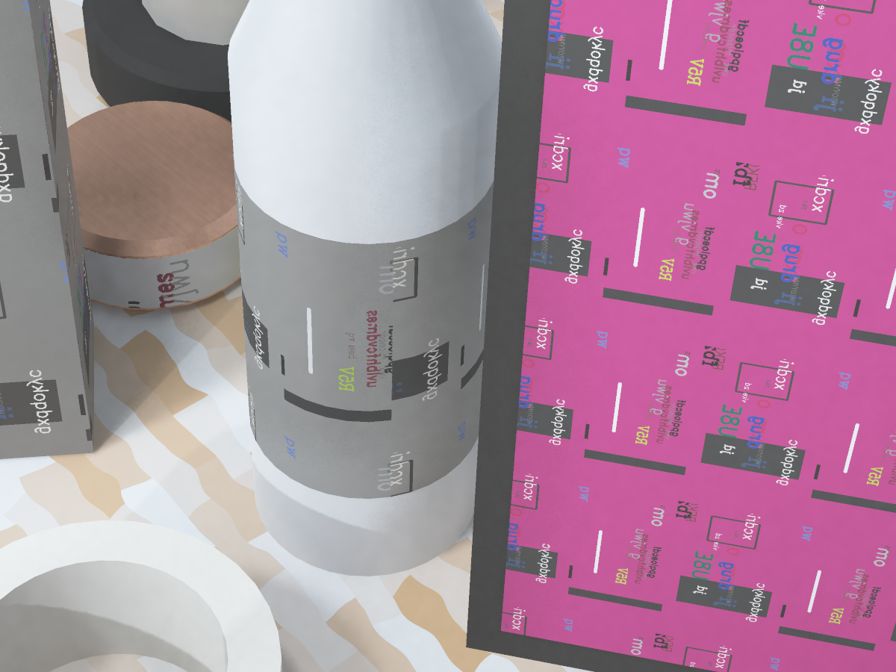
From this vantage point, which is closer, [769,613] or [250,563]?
[769,613]

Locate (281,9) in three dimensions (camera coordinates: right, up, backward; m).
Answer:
(-0.043, 0.085, -0.539)

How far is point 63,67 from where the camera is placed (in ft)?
2.801

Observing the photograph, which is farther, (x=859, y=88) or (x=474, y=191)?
(x=474, y=191)

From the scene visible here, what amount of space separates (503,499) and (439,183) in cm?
10.1

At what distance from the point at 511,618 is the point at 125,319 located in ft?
0.882

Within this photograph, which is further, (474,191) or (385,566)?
(385,566)

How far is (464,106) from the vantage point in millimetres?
550

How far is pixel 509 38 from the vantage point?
0.403 m

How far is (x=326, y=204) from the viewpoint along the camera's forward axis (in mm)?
560

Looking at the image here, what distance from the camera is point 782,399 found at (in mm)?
458

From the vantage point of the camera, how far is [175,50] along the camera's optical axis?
2.651 feet

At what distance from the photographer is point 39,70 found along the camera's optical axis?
0.593 meters

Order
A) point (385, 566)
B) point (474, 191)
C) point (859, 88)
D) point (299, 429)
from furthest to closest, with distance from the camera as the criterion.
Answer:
point (385, 566)
point (299, 429)
point (474, 191)
point (859, 88)

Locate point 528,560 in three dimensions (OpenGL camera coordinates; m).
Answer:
(0.020, -0.056, -0.517)

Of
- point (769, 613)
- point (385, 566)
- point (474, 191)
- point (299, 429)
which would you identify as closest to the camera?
point (769, 613)

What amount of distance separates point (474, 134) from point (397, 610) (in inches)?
7.12

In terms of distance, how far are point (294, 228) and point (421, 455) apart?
0.101 meters

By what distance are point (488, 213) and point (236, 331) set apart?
185 mm

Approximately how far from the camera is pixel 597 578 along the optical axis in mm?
517

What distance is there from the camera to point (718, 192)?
419 mm

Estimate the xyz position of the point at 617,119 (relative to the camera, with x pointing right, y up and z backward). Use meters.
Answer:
(0.034, 0.043, -0.411)

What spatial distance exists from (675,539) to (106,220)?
0.312 metres
